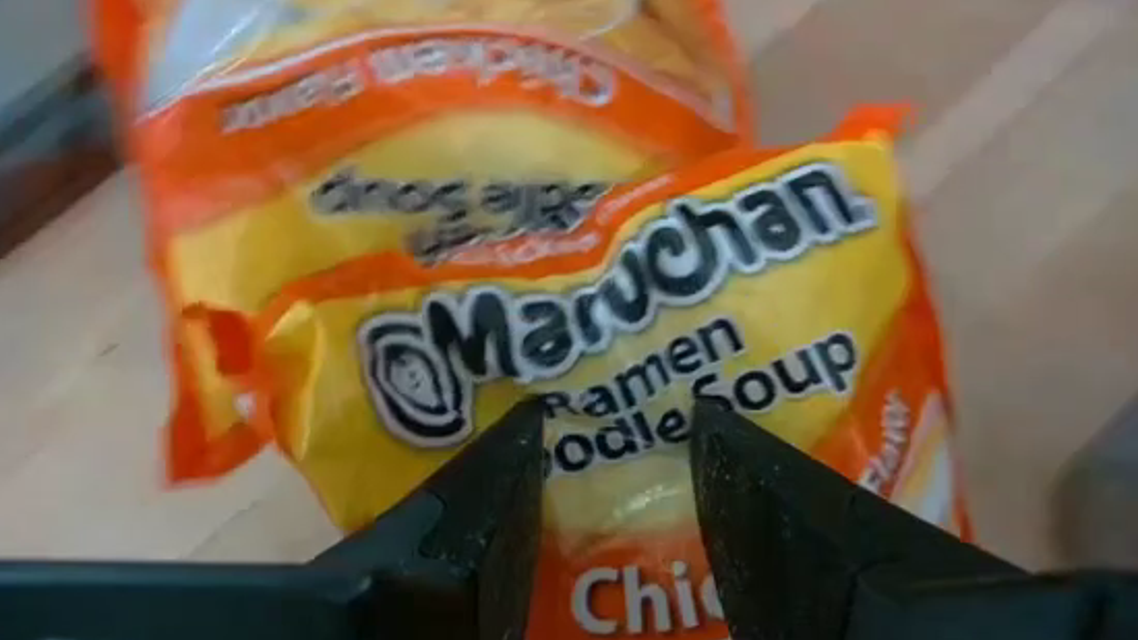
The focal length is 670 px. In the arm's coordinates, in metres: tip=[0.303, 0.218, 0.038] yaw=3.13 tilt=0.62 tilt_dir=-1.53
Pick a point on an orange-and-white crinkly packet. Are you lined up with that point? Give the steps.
Orange-and-white crinkly packet: pixel (727, 288)
Spot straight below the gripper: (613, 425)
Offset right in the image ~ 0.017 m
Offset up in the image ~ 0.020 m
Image right, in the arm's axes = (cos(yaw), sin(yaw)) = (cos(3.13), sin(3.13)) = (-1.000, 0.012)
Image up, in the arm's axes = (-sin(yaw), cos(yaw)) = (-0.012, -1.000)
Move = offset right * image right + offset up * image up = 0.017 * (-1.000, 0.012) + 0.020 * (-0.012, -1.000) = (-0.017, -0.020) m
Goal = tip + move = (0.303, 0.218) + (-0.017, -0.020) = (0.286, 0.198) m
Distance to move = sqrt((-0.017)**2 + (-0.020)**2) = 0.026 m
Lined up (within 0.02 m)? 0.026 >= 0.02, so no
